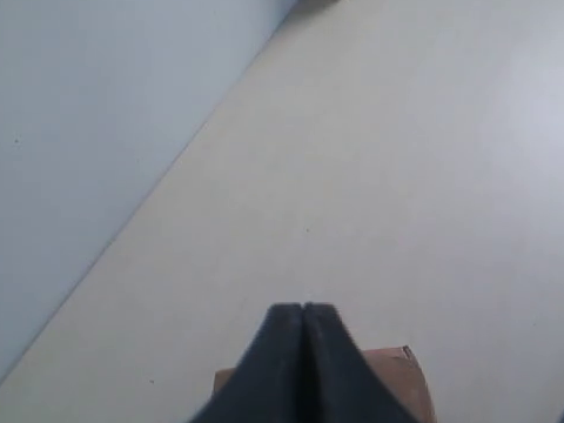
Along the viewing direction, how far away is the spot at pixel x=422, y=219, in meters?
The camera is 0.566 meters from the spot at pixel x=422, y=219.
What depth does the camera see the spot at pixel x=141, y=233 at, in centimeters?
Depth: 68.7 centimeters.
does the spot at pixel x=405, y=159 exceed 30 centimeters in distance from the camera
Yes.
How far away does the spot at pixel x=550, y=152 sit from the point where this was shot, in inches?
I'd say 22.4 inches.
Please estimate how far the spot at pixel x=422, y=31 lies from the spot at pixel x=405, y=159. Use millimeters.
Around 244 millimeters, point to point.
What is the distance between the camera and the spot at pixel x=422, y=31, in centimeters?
Somewhere near 77.3 centimeters.
